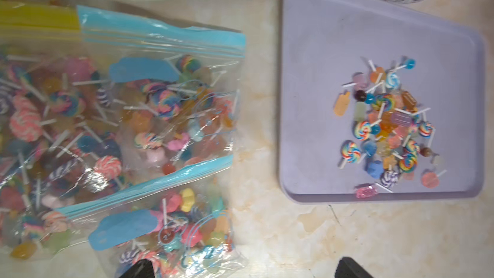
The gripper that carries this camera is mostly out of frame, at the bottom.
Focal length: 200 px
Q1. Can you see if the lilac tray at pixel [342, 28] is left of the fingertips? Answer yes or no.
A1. No.

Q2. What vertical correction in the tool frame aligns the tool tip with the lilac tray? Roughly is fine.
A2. 5 inches up.

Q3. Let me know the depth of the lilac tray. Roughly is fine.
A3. 11 inches.

